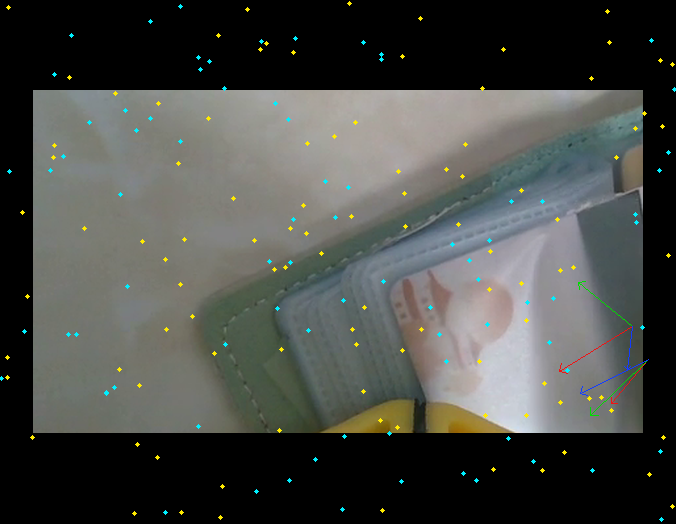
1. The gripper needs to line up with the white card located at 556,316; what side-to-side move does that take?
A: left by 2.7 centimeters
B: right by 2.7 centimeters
B
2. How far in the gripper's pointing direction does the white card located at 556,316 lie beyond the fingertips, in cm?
1.7 centimeters
